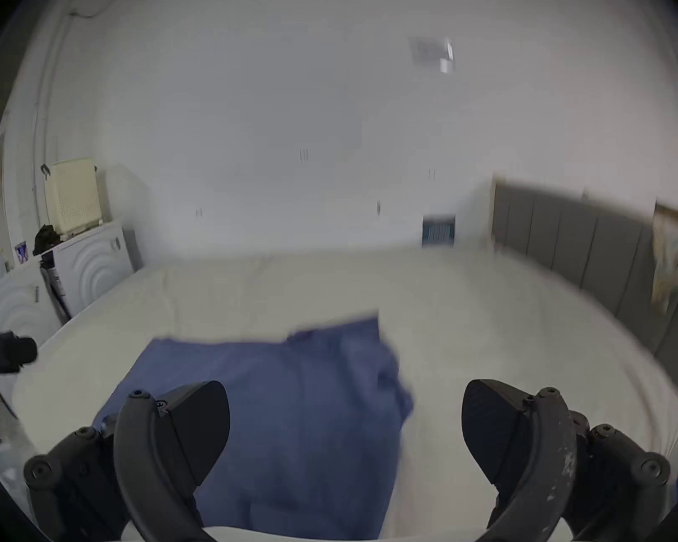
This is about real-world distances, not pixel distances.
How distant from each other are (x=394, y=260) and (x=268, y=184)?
710mm

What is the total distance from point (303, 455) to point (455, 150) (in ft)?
4.173

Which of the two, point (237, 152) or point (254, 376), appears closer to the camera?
point (254, 376)

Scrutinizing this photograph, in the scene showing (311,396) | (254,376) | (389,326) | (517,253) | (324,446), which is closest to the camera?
(324,446)

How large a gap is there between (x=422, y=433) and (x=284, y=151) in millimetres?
1177

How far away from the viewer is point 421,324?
1.754 ft

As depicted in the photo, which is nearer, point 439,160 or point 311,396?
point 311,396

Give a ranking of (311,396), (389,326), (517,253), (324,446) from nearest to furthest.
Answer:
(324,446)
(311,396)
(389,326)
(517,253)

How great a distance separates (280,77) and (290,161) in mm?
445

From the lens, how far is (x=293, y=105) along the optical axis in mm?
948

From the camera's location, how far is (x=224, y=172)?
1.088 meters

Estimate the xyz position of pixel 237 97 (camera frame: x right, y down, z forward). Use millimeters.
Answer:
(-525, -873, 930)

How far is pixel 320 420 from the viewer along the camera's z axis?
13.13 inches

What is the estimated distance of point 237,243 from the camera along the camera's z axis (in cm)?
122.9

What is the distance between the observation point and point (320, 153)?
1038 millimetres

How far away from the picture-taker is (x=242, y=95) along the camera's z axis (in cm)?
92.5

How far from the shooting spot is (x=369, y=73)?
2.836ft

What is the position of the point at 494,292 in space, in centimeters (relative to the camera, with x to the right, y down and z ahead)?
(45.5, 6.4, 60.1)

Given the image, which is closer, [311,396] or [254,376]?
[311,396]

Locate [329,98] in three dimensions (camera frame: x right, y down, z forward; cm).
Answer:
(-5.2, -80.8, 92.7)

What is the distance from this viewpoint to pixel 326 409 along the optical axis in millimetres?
352

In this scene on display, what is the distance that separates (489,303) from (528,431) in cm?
63.1

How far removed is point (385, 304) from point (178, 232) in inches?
50.62
